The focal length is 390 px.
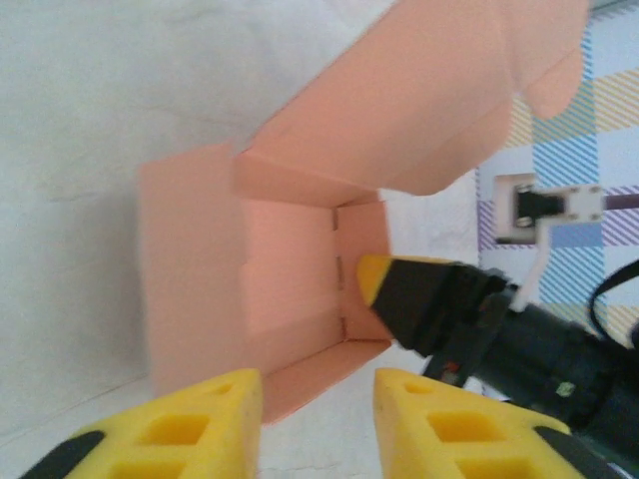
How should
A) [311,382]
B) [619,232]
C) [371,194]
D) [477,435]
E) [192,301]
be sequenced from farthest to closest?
[619,232] > [371,194] > [311,382] > [192,301] > [477,435]

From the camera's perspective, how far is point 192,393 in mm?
73

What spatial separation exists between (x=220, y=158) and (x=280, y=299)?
124mm

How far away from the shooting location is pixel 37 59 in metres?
0.146

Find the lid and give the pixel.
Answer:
(419, 111)

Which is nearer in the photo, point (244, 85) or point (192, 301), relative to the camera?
point (192, 301)

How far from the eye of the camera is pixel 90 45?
16.2 centimetres

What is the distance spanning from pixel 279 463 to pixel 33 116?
0.731ft

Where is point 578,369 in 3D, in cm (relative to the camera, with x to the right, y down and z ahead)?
(13.5, 6.6, 19.8)

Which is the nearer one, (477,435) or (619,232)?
(477,435)

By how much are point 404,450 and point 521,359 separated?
17.7 centimetres

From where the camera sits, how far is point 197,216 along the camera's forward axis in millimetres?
121

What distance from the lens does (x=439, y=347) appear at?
23.4cm

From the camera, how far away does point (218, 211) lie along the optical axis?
0.387ft

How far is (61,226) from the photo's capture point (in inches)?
5.91

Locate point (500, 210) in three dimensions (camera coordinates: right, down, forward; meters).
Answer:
(0.108, -0.018, 0.225)

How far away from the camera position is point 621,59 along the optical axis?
0.583m

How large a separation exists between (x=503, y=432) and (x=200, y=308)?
94 mm
